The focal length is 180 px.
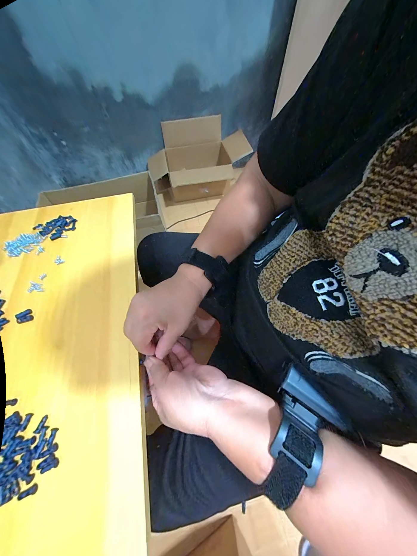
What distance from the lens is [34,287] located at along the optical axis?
298 mm

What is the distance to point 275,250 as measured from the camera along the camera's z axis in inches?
8.72

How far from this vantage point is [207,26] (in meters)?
0.644

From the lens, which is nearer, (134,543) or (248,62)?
(134,543)

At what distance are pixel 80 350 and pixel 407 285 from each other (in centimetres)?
34.2

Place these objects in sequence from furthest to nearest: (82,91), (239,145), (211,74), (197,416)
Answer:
(239,145) > (211,74) > (82,91) > (197,416)

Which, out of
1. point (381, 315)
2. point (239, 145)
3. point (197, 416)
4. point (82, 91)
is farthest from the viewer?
point (239, 145)

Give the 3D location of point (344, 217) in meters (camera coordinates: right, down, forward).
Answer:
(0.101, -0.045, 0.135)

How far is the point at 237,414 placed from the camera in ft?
0.556

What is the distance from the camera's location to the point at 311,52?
2.788ft

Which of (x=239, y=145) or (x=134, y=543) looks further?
(x=239, y=145)

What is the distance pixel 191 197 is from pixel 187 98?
1.514 ft

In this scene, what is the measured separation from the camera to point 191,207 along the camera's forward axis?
114.7 centimetres

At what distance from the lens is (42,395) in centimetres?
22.7

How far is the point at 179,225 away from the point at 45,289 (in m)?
0.812

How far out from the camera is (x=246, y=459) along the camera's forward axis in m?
0.153

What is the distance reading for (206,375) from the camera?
0.673 ft

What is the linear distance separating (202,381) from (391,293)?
0.179 metres

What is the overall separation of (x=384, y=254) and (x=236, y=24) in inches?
48.61

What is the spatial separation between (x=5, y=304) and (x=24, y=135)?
1084mm

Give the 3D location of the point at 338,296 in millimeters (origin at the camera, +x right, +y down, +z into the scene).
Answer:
(117, 17, 163)

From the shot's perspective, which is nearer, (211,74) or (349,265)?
(349,265)

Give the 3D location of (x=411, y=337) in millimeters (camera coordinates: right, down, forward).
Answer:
(118, 35, 106)
